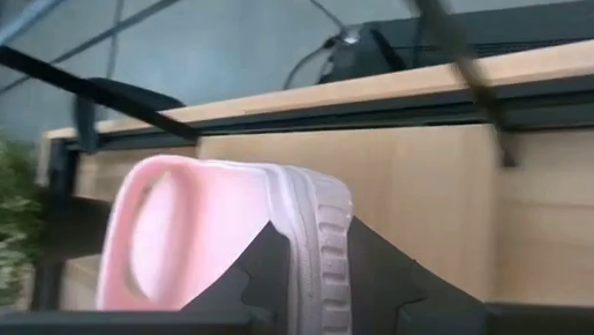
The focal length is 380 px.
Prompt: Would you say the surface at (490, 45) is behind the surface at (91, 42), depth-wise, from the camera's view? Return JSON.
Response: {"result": false}

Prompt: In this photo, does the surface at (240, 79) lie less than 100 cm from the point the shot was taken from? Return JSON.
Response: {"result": false}

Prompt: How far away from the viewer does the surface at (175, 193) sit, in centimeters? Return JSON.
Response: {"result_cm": 17.7}

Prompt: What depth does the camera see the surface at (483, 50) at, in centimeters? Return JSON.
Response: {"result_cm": 49.1}

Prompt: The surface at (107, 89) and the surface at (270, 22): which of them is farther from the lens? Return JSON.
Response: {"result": "surface at (270, 22)"}

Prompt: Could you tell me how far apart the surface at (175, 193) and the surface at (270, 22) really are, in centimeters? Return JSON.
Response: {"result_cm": 154.1}

